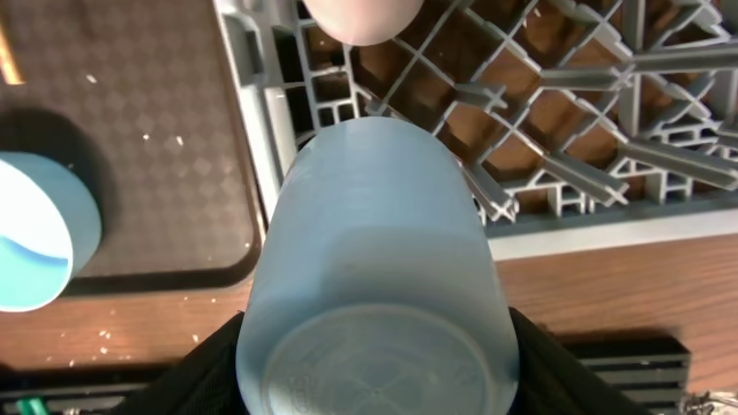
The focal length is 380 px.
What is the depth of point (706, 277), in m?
0.284
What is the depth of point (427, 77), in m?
0.247
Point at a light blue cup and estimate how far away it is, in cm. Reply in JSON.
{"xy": [375, 231], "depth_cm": 7.4}
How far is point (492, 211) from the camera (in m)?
0.184
